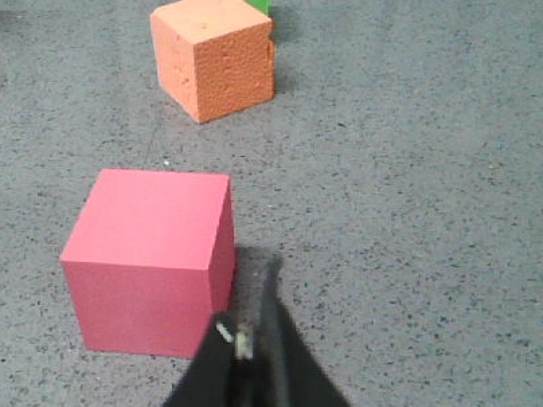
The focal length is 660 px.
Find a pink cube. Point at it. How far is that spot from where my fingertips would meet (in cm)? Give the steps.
Where the fingertips would meet: pixel (254, 360), depth ≈ 11.7 cm
Pink cube: pixel (148, 258), depth ≈ 26.7 cm
Ahead = object depth - fingertip depth = 26.7 - 11.7 = 15.0 cm
Right of the fingertips ≈ -3.9 cm
Down from the fingertips ≈ 0.0 cm
Distance = √(ahead² + right² + down²) = √(15.0² + (-3.9)² + 0.0²) = 15.5 cm
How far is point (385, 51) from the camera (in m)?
0.512
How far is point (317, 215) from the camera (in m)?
0.371
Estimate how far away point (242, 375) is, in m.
0.094
